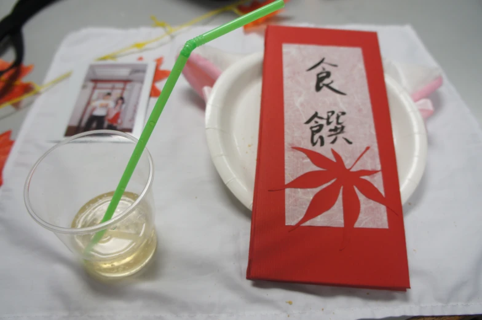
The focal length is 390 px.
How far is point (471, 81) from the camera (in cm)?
38.7
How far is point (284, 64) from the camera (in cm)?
31.1
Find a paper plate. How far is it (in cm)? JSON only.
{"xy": [244, 126], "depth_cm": 30.4}
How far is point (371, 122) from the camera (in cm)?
29.3
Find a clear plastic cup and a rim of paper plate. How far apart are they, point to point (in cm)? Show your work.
Clear plastic cup: pixel (88, 198), depth ≈ 26.6 cm
Rim of paper plate: pixel (220, 131), depth ≈ 28.3 cm
Difference across the image ≈ 10.0 cm
Depth difference = 28.3 − 26.6 = 1.7 cm
Straight-line distance = √(difference across the image² + depth difference²) = √(10.0² + 1.7²) = 10.1 cm
